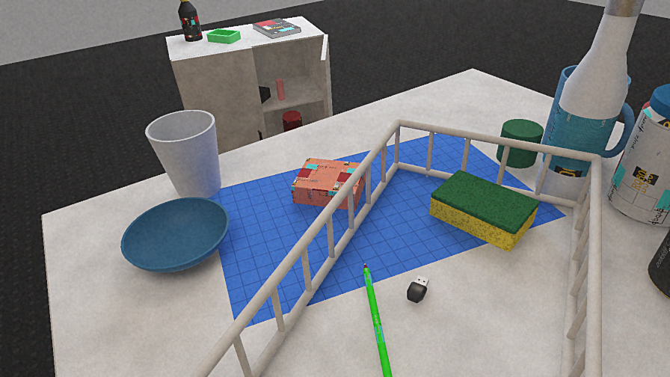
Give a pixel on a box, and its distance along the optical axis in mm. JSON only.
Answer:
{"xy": [325, 182], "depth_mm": 516}

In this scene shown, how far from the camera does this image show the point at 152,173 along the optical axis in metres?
2.183

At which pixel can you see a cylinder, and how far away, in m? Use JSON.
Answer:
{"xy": [520, 133], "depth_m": 0.545}

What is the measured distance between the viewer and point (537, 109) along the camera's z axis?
70.3 cm

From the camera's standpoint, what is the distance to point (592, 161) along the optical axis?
1.450 feet

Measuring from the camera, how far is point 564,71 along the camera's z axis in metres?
0.543

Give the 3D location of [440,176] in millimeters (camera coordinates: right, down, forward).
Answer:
(142, -16, 550)

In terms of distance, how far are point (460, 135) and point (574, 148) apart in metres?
0.125

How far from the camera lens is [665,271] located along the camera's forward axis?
0.381 metres

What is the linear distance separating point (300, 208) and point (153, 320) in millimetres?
208

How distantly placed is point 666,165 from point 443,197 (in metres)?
0.224

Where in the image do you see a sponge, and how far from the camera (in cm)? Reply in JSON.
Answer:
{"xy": [484, 209], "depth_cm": 45.3}

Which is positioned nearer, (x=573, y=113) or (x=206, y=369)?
(x=206, y=369)

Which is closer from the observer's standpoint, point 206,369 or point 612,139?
point 206,369

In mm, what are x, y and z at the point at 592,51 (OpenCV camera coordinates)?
(264, -140, 420)

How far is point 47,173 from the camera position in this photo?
88.25 inches

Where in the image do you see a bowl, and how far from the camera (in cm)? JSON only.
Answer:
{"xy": [176, 235], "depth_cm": 48.7}

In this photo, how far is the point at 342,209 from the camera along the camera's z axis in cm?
51.5

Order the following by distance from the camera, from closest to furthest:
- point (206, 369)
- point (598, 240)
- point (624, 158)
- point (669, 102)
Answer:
point (206, 369) → point (598, 240) → point (669, 102) → point (624, 158)

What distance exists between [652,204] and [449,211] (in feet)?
0.709

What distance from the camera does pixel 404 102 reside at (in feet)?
2.459
